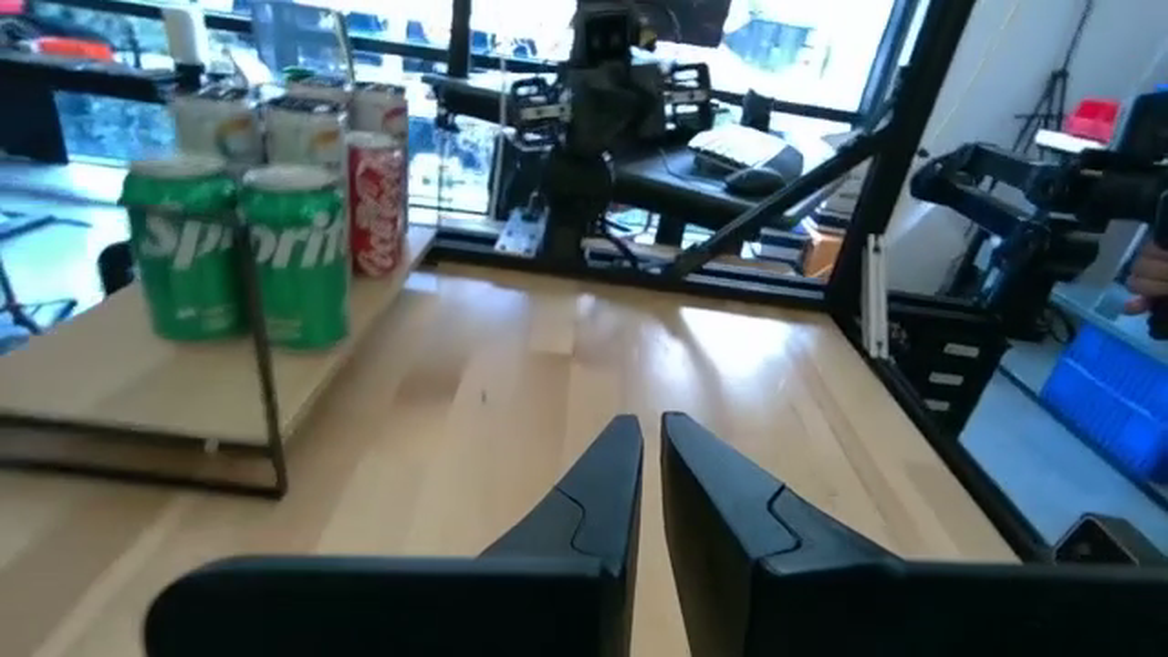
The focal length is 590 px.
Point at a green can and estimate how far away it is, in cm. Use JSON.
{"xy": [289, 198], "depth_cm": 37.6}
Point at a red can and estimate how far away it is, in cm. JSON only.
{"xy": [375, 154], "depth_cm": 50.6}
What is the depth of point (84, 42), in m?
2.103
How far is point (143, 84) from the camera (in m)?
1.793
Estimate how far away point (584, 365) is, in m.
0.562
